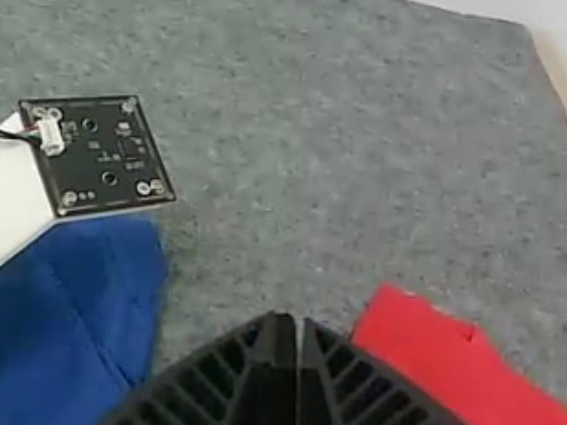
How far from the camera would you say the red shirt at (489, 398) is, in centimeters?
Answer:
approx. 42.1 centimeters
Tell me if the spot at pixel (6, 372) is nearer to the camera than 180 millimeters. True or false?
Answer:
false
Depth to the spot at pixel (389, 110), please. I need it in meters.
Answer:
approx. 0.557 meters
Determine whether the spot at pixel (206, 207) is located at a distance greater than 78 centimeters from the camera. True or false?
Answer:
false
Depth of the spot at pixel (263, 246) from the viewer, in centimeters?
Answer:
approx. 45.8 centimeters
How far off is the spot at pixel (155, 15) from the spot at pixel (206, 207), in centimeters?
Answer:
approx. 14.5 centimeters
